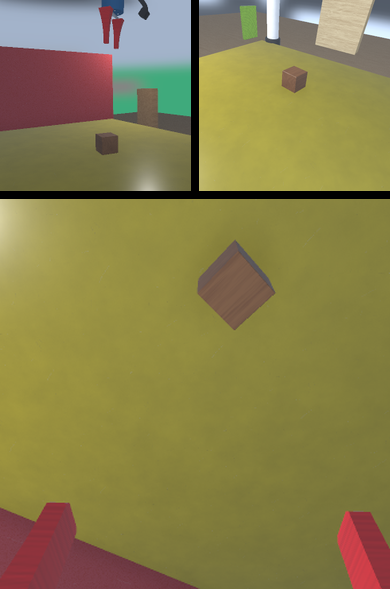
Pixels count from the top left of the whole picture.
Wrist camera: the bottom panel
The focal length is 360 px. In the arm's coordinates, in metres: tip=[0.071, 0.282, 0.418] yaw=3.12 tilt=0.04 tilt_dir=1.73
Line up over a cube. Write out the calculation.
Cube: at (235, 285)
Where the gripper would land: (207, 265)
Gap right in the image ≈ 0.028 m
Gap up in the image ≈ -0.006 m
Image right, in the arm's axes = (cos(yaw), sin(yaw)) = (cos(3.12), sin(3.12)) = (-1.000, 0.022)
Image up, in the arm's axes = (-sin(yaw), cos(yaw)) = (-0.022, -1.000)
Move = gap right × image right + gap up × image up = 0.028 × (-1.000, 0.022) + (-0.006) × (-0.022, -1.000) = (-0.028, 0.007) m
Goal = tip + move = (0.071, 0.282) + (-0.028, 0.007) = (0.043, 0.289) m
Length of the move = √((-0.028)² + 0.007²) = 0.029 m
Lined up before the move (within 0.02 m)? 0.029 ≥ 0.02, so no
